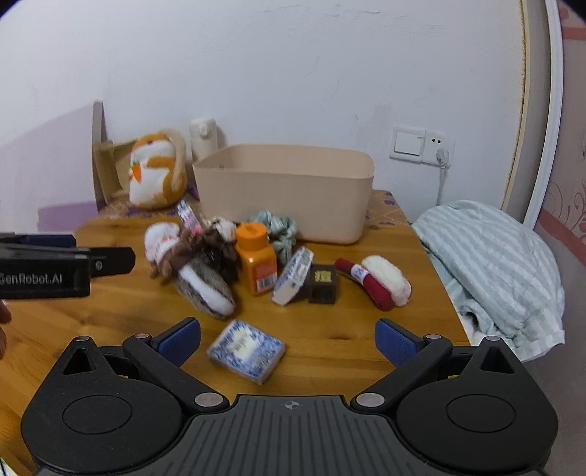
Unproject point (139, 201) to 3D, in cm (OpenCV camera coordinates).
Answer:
(-32.8, -12.2, 52.2)

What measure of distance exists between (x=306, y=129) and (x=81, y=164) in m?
0.636

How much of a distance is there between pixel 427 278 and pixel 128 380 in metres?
0.393

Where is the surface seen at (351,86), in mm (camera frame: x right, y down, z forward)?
(138, -391, 531)

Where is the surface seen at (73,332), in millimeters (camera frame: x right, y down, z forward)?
(-284, 98, 263)

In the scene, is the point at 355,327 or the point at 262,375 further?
the point at 355,327

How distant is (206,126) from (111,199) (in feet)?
1.187

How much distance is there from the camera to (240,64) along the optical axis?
20.33 inches

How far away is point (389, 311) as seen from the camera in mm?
313

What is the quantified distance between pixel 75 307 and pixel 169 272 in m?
0.176

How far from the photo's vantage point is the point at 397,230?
48.6cm

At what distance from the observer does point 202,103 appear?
574 mm

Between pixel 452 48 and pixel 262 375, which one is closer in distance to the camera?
pixel 262 375

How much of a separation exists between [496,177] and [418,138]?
28.1 cm

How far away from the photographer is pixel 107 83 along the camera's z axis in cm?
52.5

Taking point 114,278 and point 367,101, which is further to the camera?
point 367,101

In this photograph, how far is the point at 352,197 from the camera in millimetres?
374

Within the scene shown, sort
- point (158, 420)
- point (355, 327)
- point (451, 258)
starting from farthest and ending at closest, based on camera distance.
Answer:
point (451, 258)
point (355, 327)
point (158, 420)

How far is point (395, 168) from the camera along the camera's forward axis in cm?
63.0

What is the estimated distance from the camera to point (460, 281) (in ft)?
1.347

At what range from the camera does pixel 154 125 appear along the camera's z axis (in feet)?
1.988

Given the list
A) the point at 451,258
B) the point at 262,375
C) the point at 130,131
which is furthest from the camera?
the point at 130,131

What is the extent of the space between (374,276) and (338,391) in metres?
0.139
